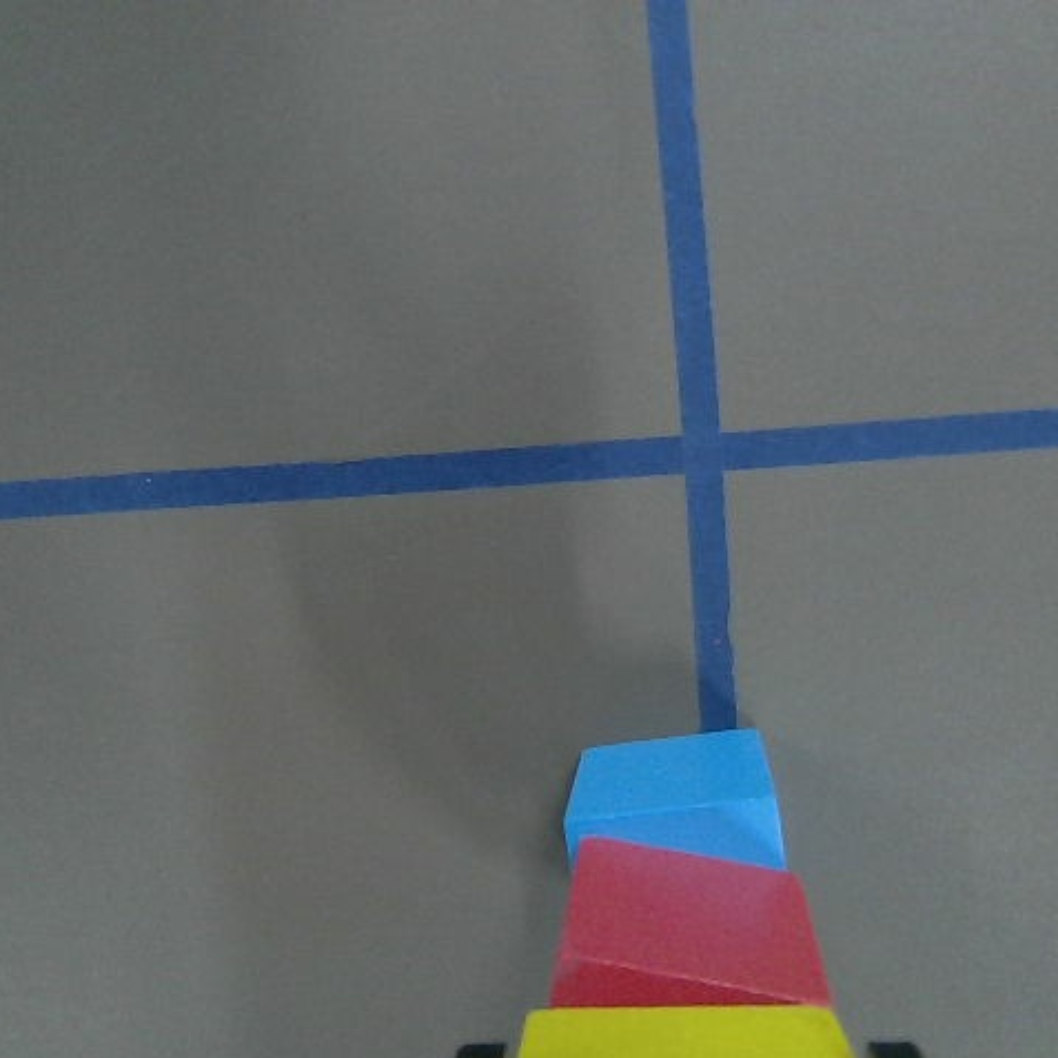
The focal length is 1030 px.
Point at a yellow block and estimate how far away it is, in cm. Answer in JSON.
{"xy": [686, 1034], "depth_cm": 15.7}
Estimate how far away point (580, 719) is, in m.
0.278
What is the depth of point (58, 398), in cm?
27.2
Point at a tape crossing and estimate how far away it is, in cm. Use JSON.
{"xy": [695, 455], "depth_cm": 26.7}
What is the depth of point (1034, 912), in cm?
28.0
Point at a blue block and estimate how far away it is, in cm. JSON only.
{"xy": [675, 797], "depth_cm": 23.3}
